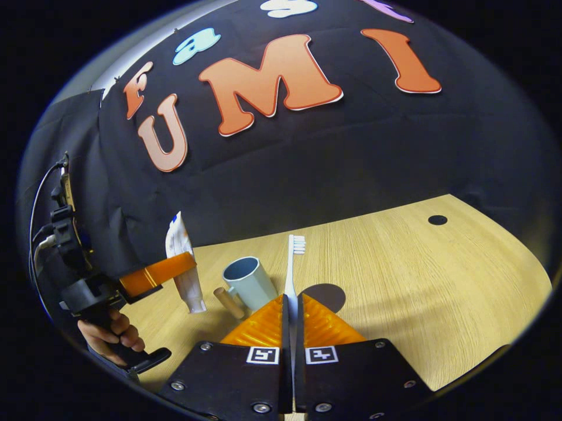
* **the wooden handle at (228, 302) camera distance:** 0.253 m
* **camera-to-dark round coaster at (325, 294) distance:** 0.291 m
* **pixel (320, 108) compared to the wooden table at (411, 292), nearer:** the wooden table at (411, 292)
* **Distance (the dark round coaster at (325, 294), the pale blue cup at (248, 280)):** 0.137 m
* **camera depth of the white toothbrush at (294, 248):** 0.177 m
